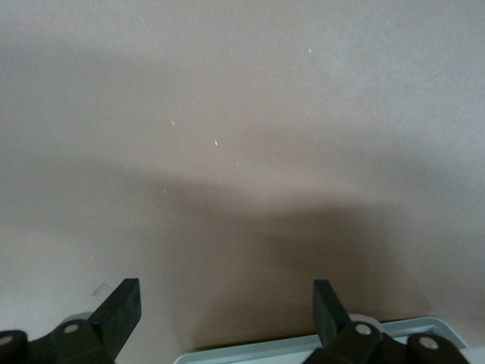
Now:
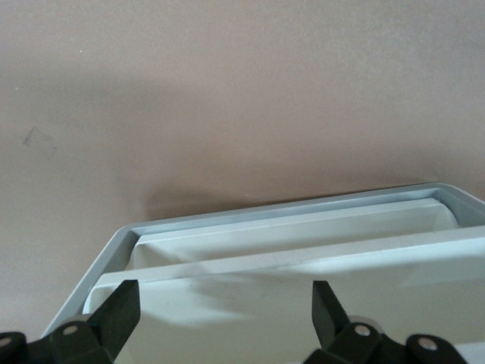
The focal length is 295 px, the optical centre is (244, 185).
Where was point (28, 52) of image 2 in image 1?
[108, 235]
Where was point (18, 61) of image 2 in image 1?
[98, 240]
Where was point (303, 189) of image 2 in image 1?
hidden
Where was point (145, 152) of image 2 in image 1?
[198, 302]
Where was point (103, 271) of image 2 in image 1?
out of view
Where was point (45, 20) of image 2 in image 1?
[126, 214]
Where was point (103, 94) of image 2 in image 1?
[168, 263]
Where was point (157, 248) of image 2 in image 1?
out of view
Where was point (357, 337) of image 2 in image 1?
on the gripper
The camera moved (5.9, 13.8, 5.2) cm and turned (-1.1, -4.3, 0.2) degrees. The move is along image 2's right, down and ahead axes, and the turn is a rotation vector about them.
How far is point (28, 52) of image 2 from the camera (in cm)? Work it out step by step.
In image 1: (108, 235)
Lens distortion: small
Without the rotation = (108, 235) rotated by (1.1, 4.3, -0.2) degrees = (135, 228)
Parallax in y = 228 - 52 = 176 px
Pixels from centre = 228 - 185 = 43 px
Depth = (focal length · move down - pixels from centre · move ahead) / parallax = (295 · 13.8 - 43 · 5.2) / 176 = (4071 - 223.6) / 176 = 3847.4 / 176 = 21.9 cm
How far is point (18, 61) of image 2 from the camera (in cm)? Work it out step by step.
In image 1: (98, 240)
Lens distortion: small
Without the rotation = (98, 240) rotated by (1.1, 4.3, -0.2) degrees = (125, 233)
Parallax in y = 233 - 61 = 172 px
Pixels from centre = 233 - 185 = 48 px
Depth = (focal length · move down - pixels from centre · move ahead) / parallax = (295 · 13.8 - 48 · 5.2) / 172 = (4071 - 249.6) / 172 = 3821.4 / 172 = 22.2 cm
